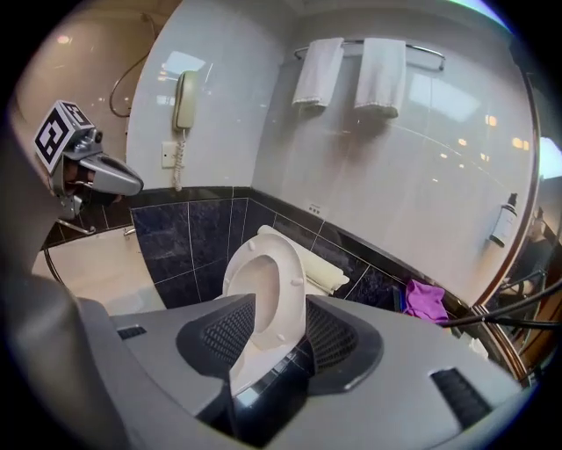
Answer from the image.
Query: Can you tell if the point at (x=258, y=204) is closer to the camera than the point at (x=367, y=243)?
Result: no
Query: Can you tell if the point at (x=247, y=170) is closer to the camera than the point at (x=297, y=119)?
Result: no
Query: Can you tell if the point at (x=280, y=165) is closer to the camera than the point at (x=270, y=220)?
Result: yes
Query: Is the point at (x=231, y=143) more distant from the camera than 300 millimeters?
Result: yes
